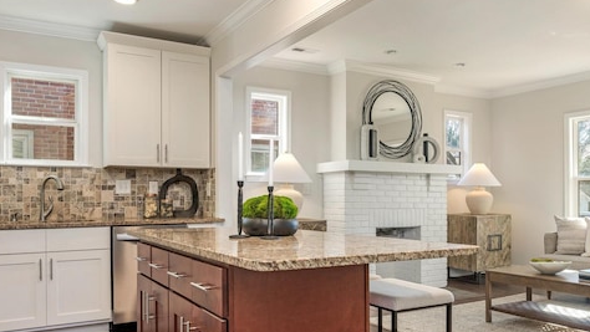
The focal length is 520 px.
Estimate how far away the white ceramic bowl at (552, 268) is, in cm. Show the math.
Opposite edges: (529, 262), (570, 265)
Real span: about 31.5 cm
Apparent span = sqrt((570 - 529)^2 + (265 - 262)^2) = 41 px
Distance from the camera = focal length * real span / apparent span = 520 * 31.5 / 41 = 399.5 cm
